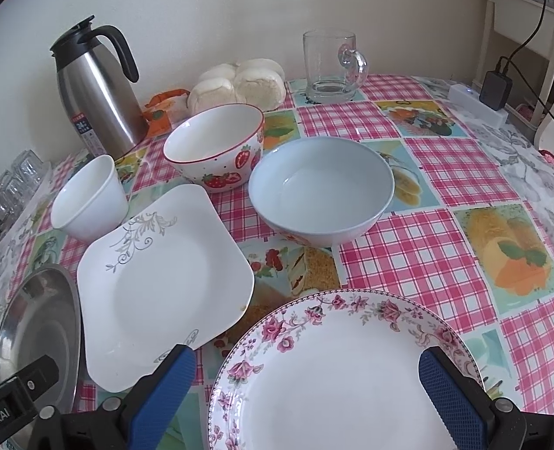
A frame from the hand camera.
From this vantage point, how far off is the spot at [255, 160] in cm?
The estimated depth of the spot at [255, 160] from the camera is 27.7 cm.
Tell me the distance between the spot at [365, 83] and the spot at [183, 90]. In cm, please.
In the real scene, the spot at [365, 83] and the spot at [183, 90] are separated by 34.2 cm, point to point.
Give me the depth of the spot at [423, 88]. In cm, please.
The distance from the camera to the spot at [423, 88] comes out to 41.3 cm.
